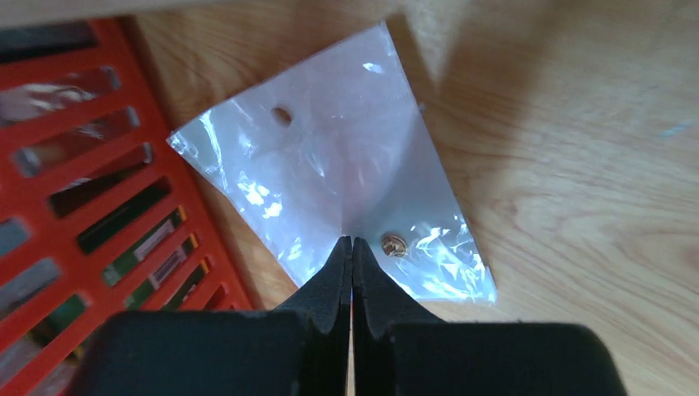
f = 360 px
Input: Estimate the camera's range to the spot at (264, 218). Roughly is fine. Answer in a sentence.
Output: The spot at (264, 218) has a depth from the camera of 16 centimeters.
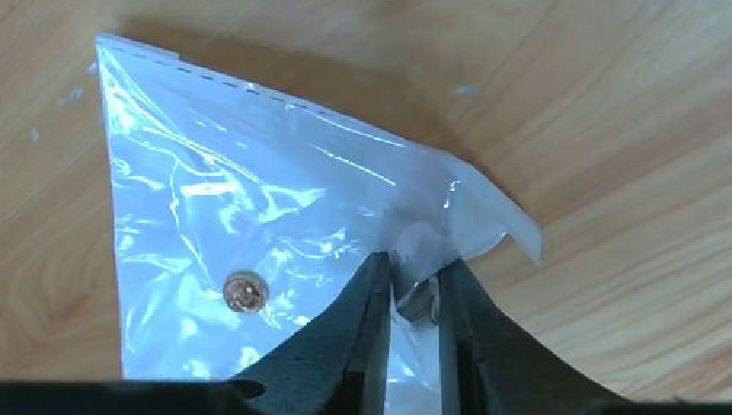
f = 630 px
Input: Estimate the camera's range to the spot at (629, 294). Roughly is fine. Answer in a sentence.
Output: The spot at (629, 294) has a depth from the camera of 15 centimeters.
